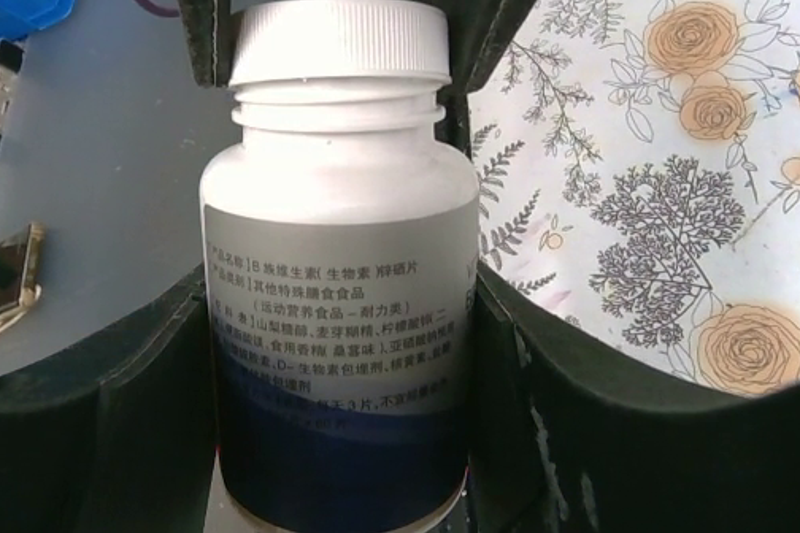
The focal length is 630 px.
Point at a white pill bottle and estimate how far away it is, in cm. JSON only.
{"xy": [342, 213], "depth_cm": 9.2}
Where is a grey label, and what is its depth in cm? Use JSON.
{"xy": [345, 316], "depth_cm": 9.6}
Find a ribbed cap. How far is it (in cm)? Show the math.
Pixel: (310, 35)
Opposite edges: (236, 42), (446, 38)
Size in pixels = √((446 − 236)² + (42 − 38)²) = 210 px
Physical size ≈ 3.4 cm
Depth = focal length × physical size / size in pixels = 630 × 3.4 / 210 = 10.2 cm
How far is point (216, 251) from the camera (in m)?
0.104
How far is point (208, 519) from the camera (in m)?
0.348
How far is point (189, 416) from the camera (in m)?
0.104
